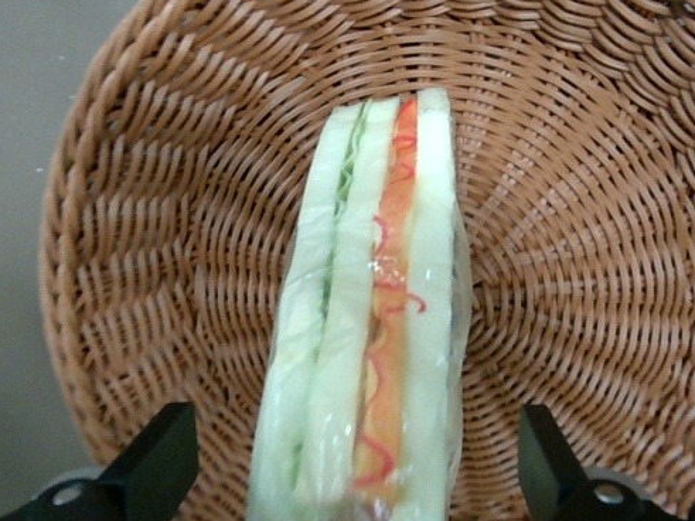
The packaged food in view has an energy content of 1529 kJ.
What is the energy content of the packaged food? 1529 kJ
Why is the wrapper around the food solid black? The wrapper isn't black; it's clear, see-through plastic.
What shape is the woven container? Round
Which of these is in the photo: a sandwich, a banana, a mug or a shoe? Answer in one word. Sandwich
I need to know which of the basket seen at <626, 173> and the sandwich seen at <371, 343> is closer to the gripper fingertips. sandwich
